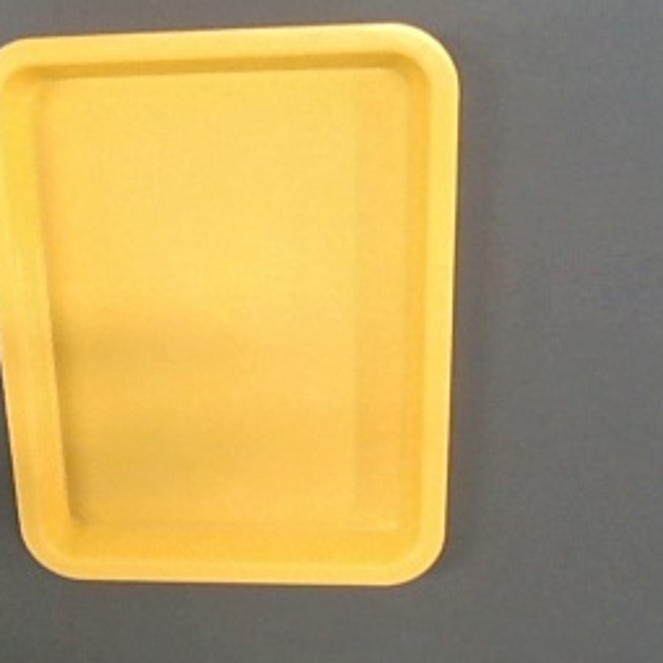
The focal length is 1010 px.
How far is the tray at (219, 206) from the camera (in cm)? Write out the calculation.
Physical span ≈ 33.3 cm
Edge pixels: (215, 32), (215, 581)
Span in the image = 581 - 32 = 549 px
Depth = focal length × physical span / span in the image = 1010 × 33.3 / 549 = 61.3 cm
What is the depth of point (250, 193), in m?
0.583
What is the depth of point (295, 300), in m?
0.601
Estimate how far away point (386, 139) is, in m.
0.565
